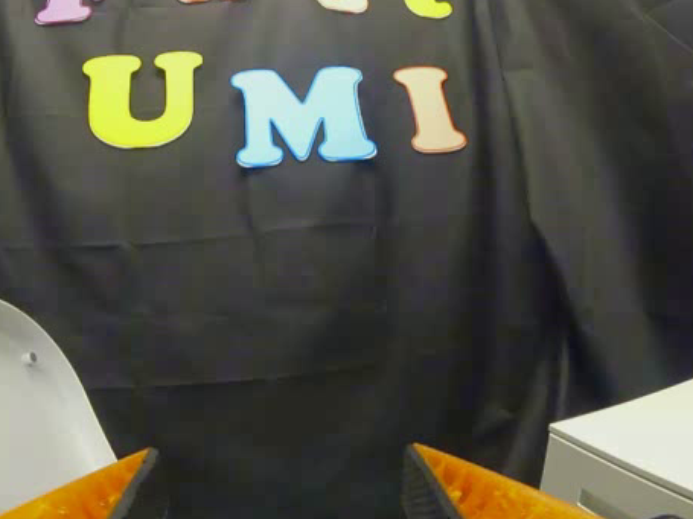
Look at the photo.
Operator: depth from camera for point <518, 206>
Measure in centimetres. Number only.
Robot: 130.1
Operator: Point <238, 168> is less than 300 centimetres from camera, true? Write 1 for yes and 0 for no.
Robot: 1
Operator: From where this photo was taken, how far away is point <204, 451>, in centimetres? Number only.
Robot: 105.9
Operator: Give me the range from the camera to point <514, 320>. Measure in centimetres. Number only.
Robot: 126.0
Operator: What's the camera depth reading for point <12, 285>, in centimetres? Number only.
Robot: 95.8
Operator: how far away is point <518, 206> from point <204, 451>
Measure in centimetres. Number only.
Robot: 107.4
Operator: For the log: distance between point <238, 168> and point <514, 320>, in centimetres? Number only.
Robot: 83.1
